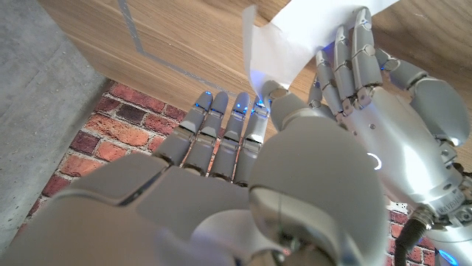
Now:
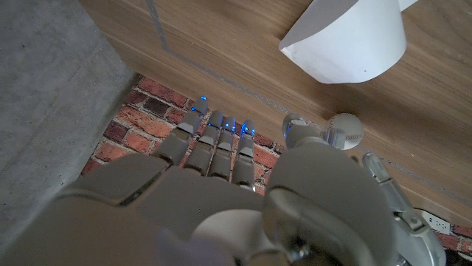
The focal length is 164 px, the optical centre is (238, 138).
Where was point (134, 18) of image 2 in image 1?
[104, 18]
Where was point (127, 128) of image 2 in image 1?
[99, 138]
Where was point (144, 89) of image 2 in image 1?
[116, 95]
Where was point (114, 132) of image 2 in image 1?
[83, 143]
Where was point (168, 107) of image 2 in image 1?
[145, 113]
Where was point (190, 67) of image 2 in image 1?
[168, 70]
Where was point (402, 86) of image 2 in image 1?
hidden
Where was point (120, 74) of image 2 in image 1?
[88, 80]
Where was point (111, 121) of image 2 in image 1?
[79, 131]
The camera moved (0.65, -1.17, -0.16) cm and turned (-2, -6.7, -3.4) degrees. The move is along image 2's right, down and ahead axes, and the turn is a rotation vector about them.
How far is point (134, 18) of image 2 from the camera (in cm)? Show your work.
In image 1: (104, 18)
Lens distortion: small, but non-square pixels can throw off triangulation
Estimated depth ≈ 36.1 cm
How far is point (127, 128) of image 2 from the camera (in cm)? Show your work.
In image 1: (99, 138)
Lens distortion: small
With the camera's turn undone = (99, 138) rotated by (2, 6.7, 3.4) degrees = (129, 125)
Shift in y = 125 - 128 = -3 px, too small to triangulate
Estimated depth ≈ 59.8 cm
